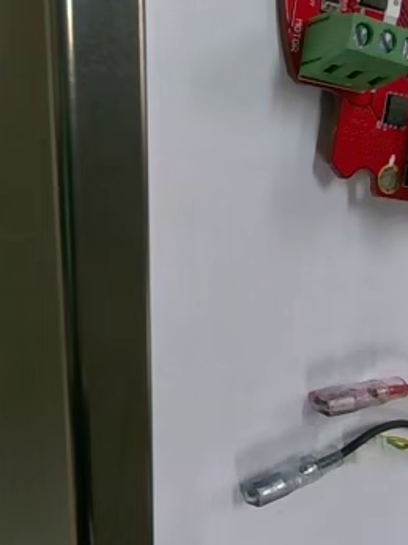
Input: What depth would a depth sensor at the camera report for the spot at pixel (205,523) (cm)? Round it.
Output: 14 cm from the camera.
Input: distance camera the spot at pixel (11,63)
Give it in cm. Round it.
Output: Its depth is about 10 cm.
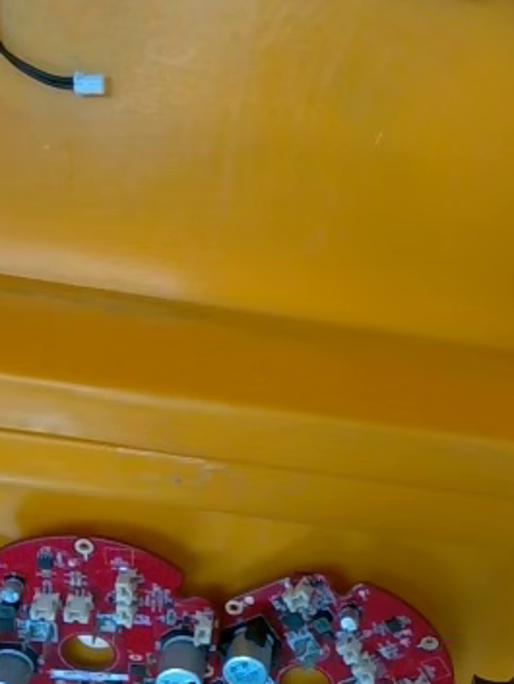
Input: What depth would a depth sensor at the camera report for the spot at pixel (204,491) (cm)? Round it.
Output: 18 cm from the camera.
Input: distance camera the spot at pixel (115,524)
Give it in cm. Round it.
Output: Its depth is about 26 cm.
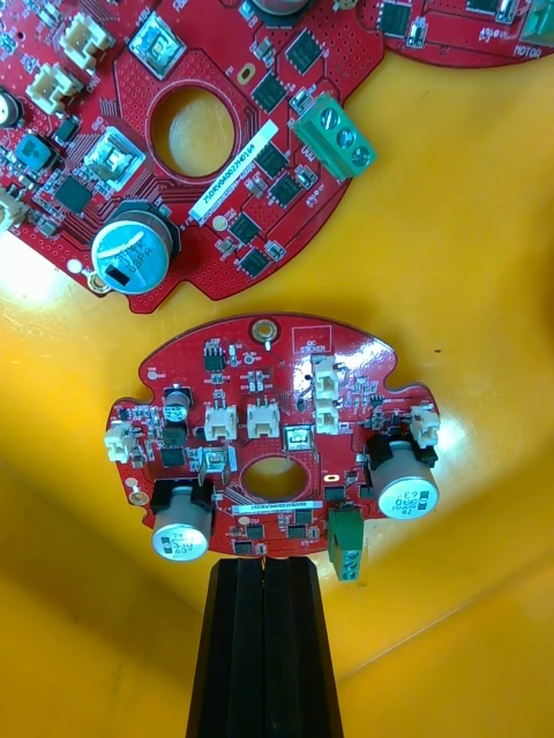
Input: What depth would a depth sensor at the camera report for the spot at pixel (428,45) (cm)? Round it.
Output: 10 cm from the camera.
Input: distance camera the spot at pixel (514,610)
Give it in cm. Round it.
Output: Its depth is about 15 cm.
